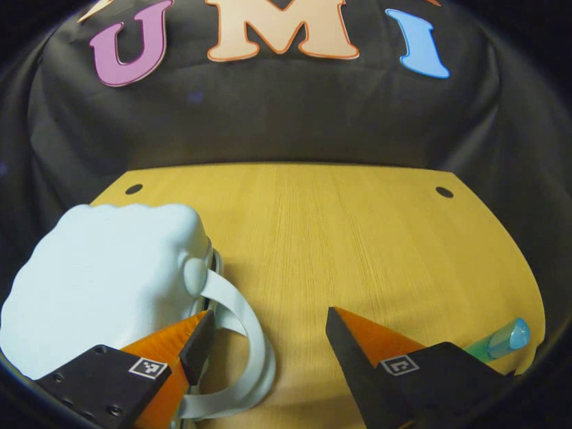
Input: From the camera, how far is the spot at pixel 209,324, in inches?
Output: 5.0 in
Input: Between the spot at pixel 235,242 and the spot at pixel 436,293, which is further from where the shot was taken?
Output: the spot at pixel 235,242
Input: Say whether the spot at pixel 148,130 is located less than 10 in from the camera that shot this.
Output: no
